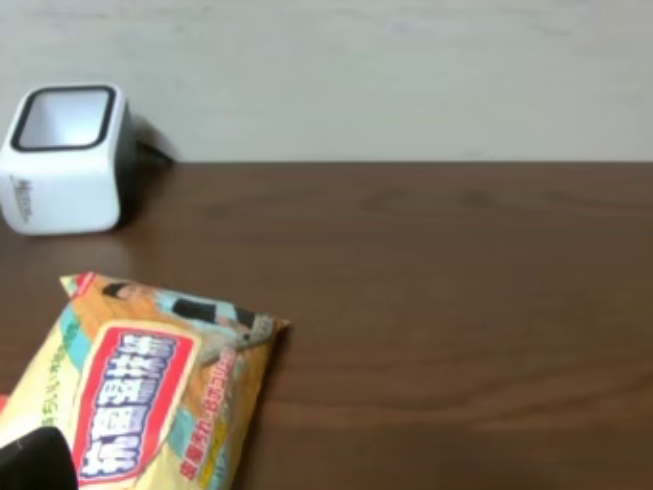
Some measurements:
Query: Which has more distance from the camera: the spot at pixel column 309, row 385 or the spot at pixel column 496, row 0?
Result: spot at pixel column 496, row 0
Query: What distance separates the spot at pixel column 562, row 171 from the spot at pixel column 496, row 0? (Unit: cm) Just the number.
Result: 16.4
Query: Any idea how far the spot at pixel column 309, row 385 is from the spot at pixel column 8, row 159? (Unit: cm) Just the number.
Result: 30.1
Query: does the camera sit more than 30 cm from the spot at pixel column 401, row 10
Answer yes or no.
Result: yes
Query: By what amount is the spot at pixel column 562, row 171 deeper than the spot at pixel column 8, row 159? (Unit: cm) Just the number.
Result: 8.3
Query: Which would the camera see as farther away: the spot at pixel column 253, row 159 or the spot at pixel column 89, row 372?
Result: spot at pixel column 253, row 159
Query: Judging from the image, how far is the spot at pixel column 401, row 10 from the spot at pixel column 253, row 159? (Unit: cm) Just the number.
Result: 19.8
